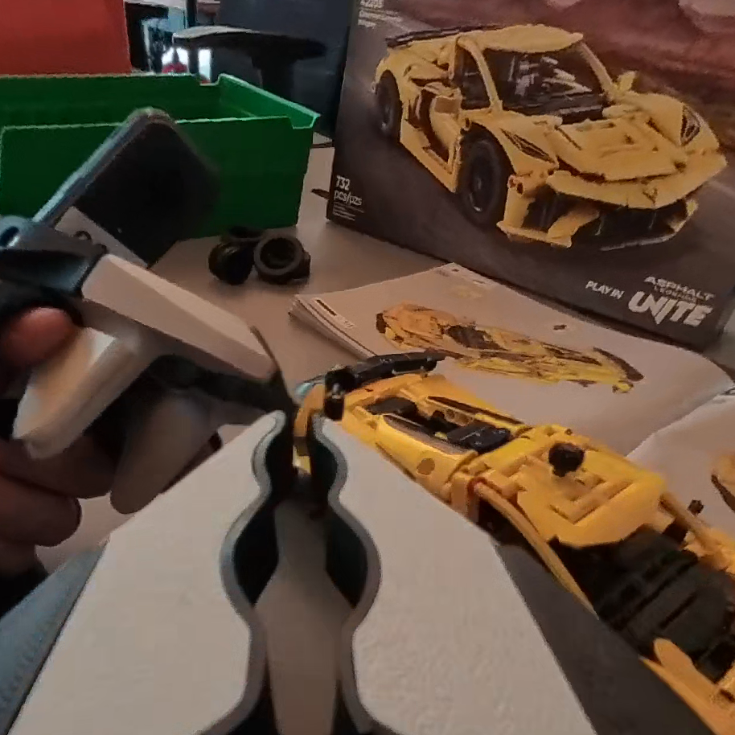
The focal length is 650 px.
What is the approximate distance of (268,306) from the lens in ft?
1.736

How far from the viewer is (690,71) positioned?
0.510m

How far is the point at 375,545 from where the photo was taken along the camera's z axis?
0.094 m

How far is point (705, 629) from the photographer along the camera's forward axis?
0.233m

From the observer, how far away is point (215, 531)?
0.304ft

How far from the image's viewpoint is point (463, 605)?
8.2cm

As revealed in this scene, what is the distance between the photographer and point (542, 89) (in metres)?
0.568

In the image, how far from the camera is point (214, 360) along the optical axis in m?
0.160
